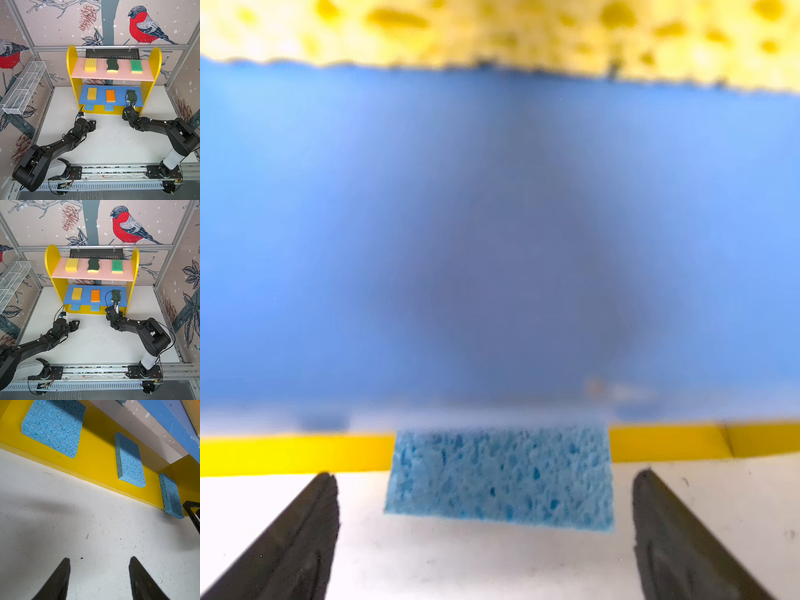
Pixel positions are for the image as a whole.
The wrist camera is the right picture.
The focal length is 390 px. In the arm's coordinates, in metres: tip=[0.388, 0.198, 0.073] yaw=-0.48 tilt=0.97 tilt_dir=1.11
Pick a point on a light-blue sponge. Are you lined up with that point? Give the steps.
Light-blue sponge: at (501, 490)
Where the gripper would land if lowered straight down: (488, 493)
Error right in the picture: about 0.004 m
Error up in the picture: about 0.001 m
Picture right, in the arm's axes = (cos(yaw), sin(yaw)) = (cos(-0.48), sin(-0.48)) = (0.887, -0.462)
Picture up, in the arm's axes = (-sin(yaw), cos(yaw)) = (0.462, 0.887)
Move = error right * picture right + error up * picture up = 0.004 * (0.887, -0.462) + 0.001 * (0.462, 0.887) = (0.004, -0.001) m
New position = tip + move = (0.388, 0.198) + (0.004, -0.001) = (0.392, 0.197) m
Length of the move = sqrt(0.004^2 + (-0.001)^2) = 0.004 m
Lined up (within 0.02 m)? 0.004 < 0.02, so yes
